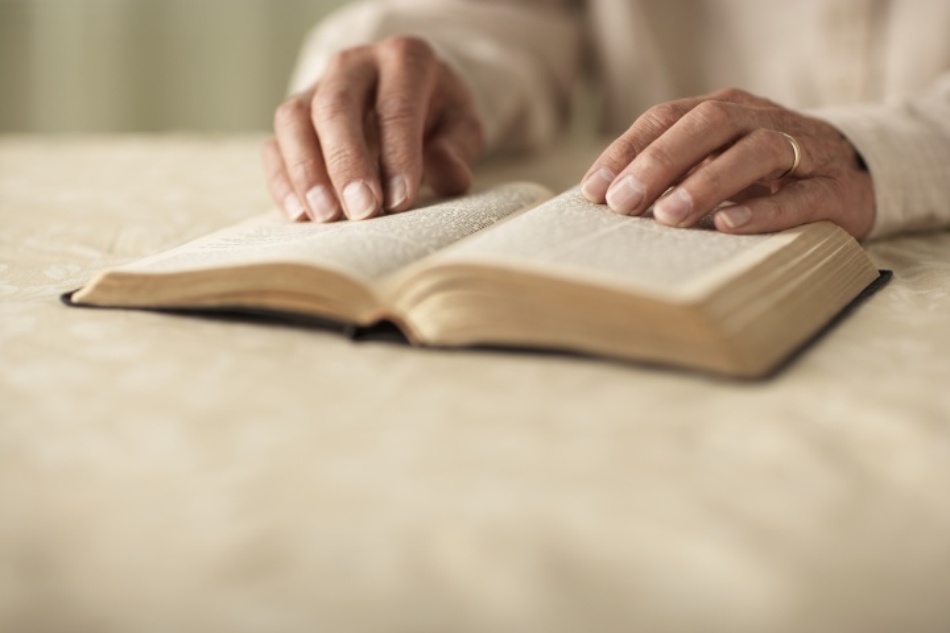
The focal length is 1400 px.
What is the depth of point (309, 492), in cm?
42.9
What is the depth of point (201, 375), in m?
0.494
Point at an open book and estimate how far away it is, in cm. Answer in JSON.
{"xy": [520, 276], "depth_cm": 48.6}
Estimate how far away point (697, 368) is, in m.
0.482
